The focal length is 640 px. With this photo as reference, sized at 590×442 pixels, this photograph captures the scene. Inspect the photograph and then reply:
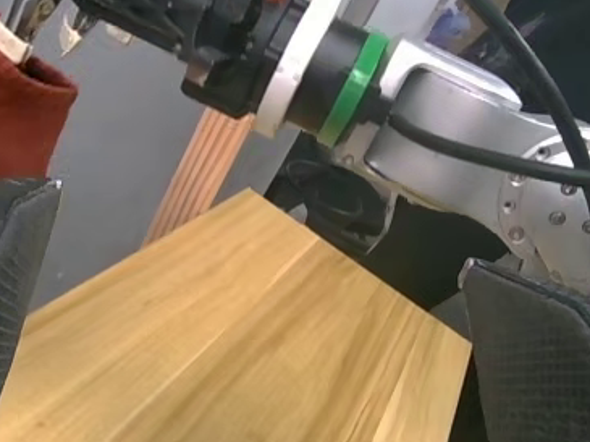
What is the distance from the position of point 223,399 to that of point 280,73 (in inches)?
10.73

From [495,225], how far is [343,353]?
0.280m

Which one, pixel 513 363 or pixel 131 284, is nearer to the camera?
pixel 513 363

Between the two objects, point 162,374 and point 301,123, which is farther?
point 162,374

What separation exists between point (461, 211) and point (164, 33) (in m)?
0.132

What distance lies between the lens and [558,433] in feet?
0.273

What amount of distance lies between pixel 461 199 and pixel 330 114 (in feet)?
0.200

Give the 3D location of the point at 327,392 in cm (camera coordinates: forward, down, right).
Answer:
(47.0, 12.4, 2.3)

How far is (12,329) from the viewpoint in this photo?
0.076m

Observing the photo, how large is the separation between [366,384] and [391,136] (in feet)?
0.952

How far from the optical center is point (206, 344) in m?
0.475

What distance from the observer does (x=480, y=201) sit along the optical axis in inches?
9.89

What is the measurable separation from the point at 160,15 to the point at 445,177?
0.122 meters

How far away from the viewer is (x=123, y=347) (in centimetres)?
44.7

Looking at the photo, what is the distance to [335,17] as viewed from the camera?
23.6cm

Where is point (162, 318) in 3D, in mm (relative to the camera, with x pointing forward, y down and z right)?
(485, 74, -102)

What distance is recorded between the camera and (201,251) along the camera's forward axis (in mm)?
578

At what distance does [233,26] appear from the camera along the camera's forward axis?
22.2 centimetres

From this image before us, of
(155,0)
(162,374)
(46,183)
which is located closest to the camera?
(46,183)

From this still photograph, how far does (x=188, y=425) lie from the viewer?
0.407 metres

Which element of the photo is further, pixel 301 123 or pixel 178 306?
pixel 178 306

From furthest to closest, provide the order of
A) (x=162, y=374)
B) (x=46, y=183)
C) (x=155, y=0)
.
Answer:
1. (x=162, y=374)
2. (x=155, y=0)
3. (x=46, y=183)

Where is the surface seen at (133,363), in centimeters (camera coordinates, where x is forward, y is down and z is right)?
(43.7, 9.9, -11.3)
